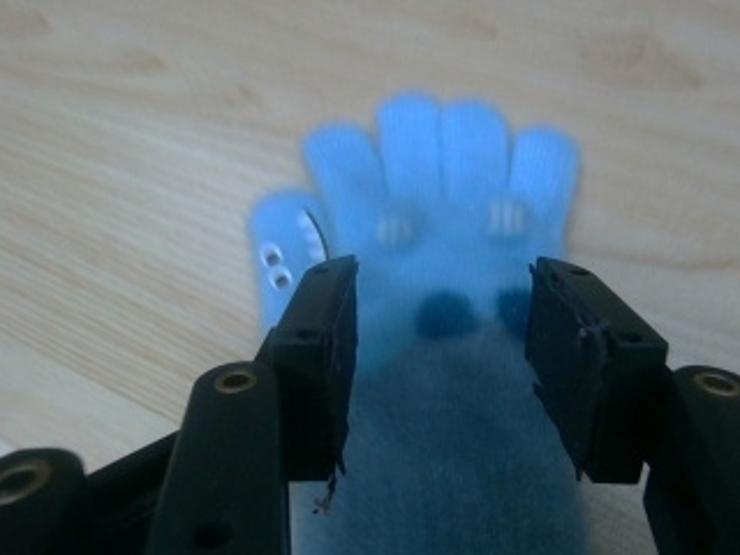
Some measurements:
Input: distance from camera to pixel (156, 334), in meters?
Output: 0.129 m
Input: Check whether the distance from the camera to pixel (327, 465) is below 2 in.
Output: no
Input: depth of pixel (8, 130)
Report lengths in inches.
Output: 6.4 in
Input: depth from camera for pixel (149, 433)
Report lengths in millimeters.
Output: 119 mm
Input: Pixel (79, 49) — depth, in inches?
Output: 6.9 in
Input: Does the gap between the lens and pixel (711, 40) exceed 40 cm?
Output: no
